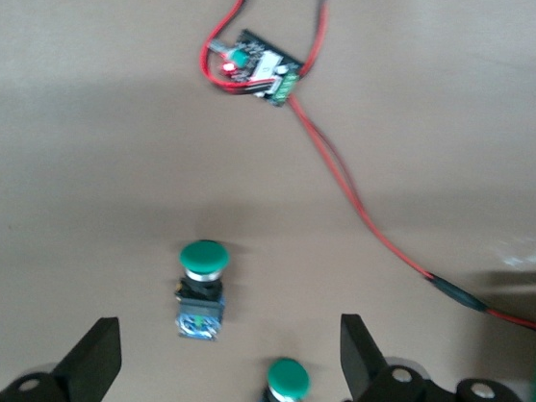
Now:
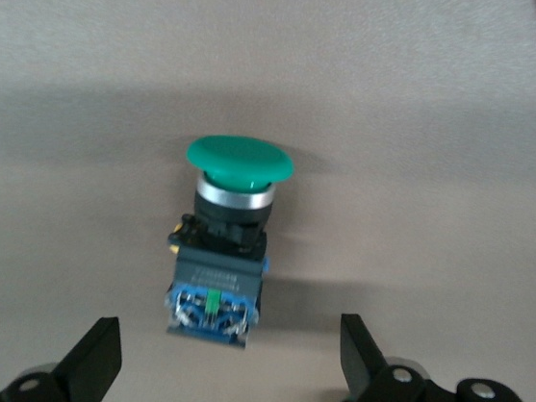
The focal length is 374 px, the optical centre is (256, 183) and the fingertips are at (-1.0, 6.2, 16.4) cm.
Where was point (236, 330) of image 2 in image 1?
[212, 333]
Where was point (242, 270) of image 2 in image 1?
[210, 306]
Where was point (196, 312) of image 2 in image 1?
[191, 326]
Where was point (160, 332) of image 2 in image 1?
[175, 336]
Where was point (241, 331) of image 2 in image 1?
[214, 333]
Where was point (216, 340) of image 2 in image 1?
[202, 339]
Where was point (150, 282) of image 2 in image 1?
[167, 312]
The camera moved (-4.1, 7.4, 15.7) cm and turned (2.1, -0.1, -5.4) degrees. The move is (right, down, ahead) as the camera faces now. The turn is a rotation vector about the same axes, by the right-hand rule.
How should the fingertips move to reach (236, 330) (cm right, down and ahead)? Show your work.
In image 1: (212, 333)
Lens distortion: small
Corrected for the turn = (212, 333) rotated by (-2.1, 0.1, 5.4) degrees = (197, 344)
Parallax in x = 197 − 236 = -39 px
Pixels from centre = 197 − 256 = -59 px
Depth = (focal length × move right − pixels from centre × move ahead) ÷ parallax = (374 × (-4.1) − (-59) × 15.7) ÷ (-39) = (-1533.4 − (-926.3)) ÷ (-39) = -607.1 ÷ (-39) = 15.6 cm
Right of the camera = (x − centre x) × depth ÷ focal length = (236 − 256) × 15.6 ÷ 374 = -0.8 cm
Down from the camera = (y − centre y) × depth ÷ focal length = (330 − 183) × 15.6 ÷ 374 = 6.1 cm
From the fingertips = (right, down, depth) − fingertips = (-0.8, 6.1, 15.6) − (-1.0, 6.2, 16.4) = (0.2, -0.1, -0.8) cm
Between the fingers? yes
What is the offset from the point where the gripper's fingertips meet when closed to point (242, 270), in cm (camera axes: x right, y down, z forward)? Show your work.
In image 1: (210, 306)
Lens distortion: small
Corrected for the turn = (210, 306) rotated by (-2.1, 0.1, 5.4) degrees = (198, 316)
Parallax in y = 316 − 270 = 46 px
Pixels from centre = 316 − 183 = 133 px
Depth = (focal length × move down − pixels from centre × move ahead) ÷ parallax = (374 × 7.4 − 133 × 15.7) ÷ 46 = (2767.6 − 2088.1) ÷ 46 = 679.5 ÷ 46 = 14.8 cm
Right of the camera = (x − centre x) × depth ÷ focal length = (242 − 256) × 14.8 ÷ 374 = -0.6 cm
Down from the camera = (y − centre y) × depth ÷ focal length = (270 − 183) × 14.8 ÷ 374 = 3.4 cm
From the fingertips = (right, down, depth) − fingertips = (-0.6, 3.4, 14.8) − (-1.0, 6.2, 16.4) = (0.4, -2.8, -1.6) cm
Between the fingers? no
